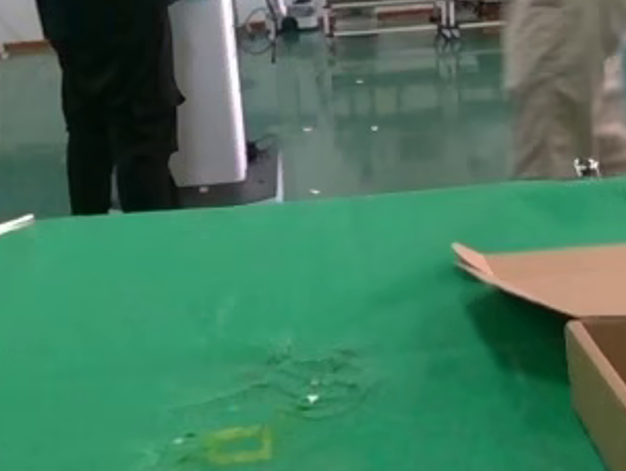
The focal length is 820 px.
From where this photo was taken, how far away is the spot at (57,150)? Give it in m. Answer in JSON. -> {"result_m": 4.19}
Could you estimate how far the spot at (21,57) is from the camera? Give it in m. Answer in JSON. -> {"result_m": 6.48}
how far apart the spot at (57,150) and the spot at (255,13)
Give it in m. Answer in JSON. -> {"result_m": 2.20}
I'd like the distance from the camera to the spot at (459,235). Give it in m. Answer in JSON. -> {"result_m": 0.75}
